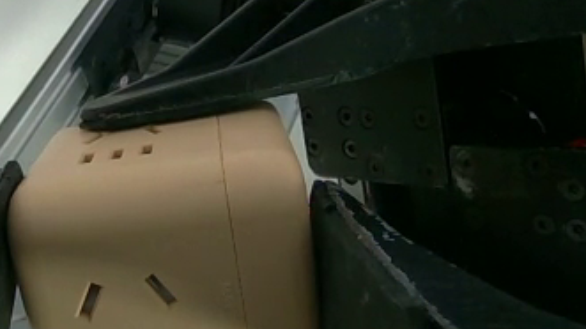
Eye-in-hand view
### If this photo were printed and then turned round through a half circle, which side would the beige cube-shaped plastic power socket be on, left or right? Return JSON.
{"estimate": "right"}

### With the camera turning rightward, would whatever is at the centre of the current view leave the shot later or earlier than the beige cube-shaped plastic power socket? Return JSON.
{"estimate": "later"}

